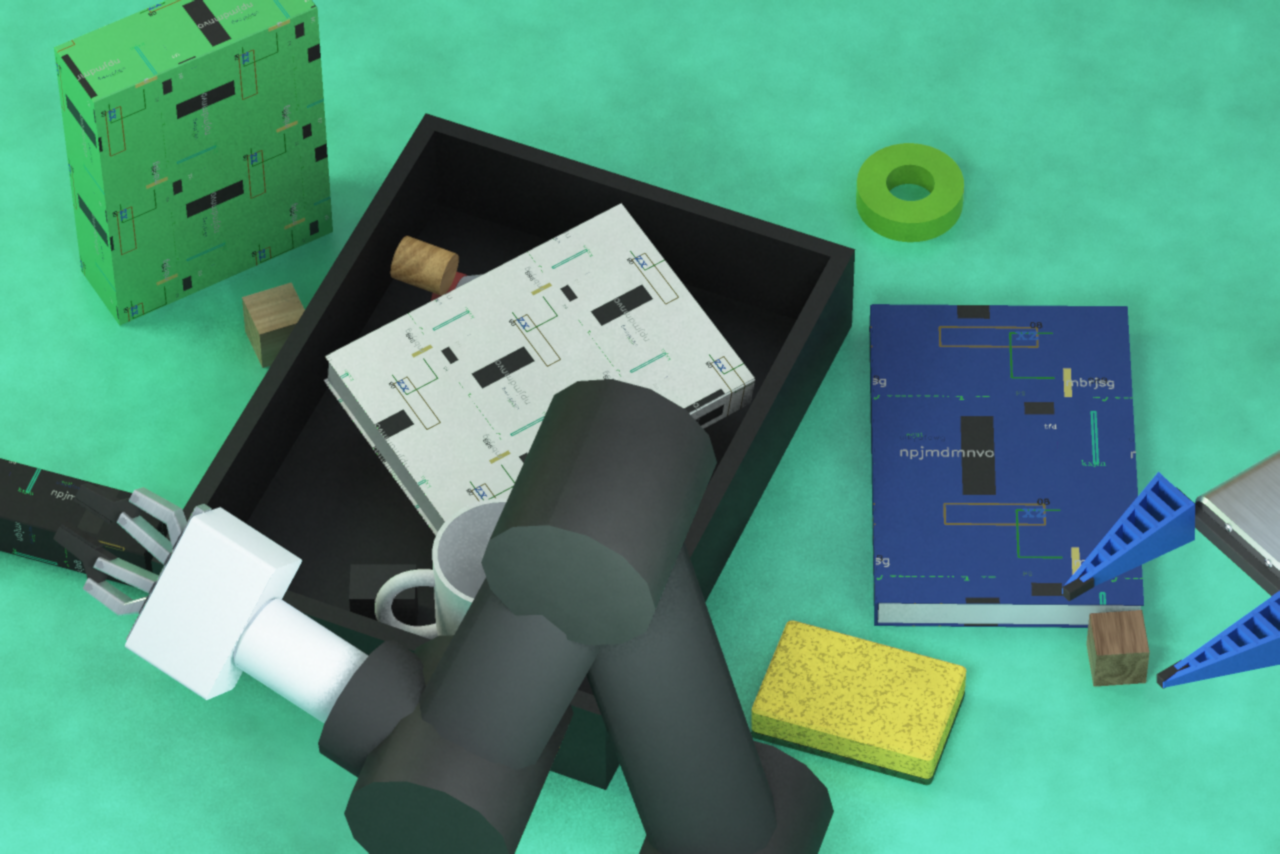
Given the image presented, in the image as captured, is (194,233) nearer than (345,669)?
No

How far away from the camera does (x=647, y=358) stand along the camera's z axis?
3.484m

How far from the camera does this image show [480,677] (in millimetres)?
3017

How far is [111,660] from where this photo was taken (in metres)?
3.418

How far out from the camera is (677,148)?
3.685 metres

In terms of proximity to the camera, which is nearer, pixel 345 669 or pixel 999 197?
pixel 345 669

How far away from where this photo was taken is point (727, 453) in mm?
3424

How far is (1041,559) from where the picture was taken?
3.435 meters

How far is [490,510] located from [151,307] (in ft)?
1.106

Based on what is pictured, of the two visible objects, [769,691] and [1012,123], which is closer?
[769,691]

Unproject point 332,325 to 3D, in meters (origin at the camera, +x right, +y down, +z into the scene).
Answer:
(-0.195, -0.064, 3.521)

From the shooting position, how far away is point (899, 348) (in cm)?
354.3

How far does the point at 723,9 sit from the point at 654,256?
30.3cm

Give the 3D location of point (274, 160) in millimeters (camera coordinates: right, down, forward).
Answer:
(-234, -171, 3555)

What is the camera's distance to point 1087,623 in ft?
11.257

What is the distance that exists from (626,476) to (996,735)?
515mm

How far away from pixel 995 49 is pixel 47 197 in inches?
25.32
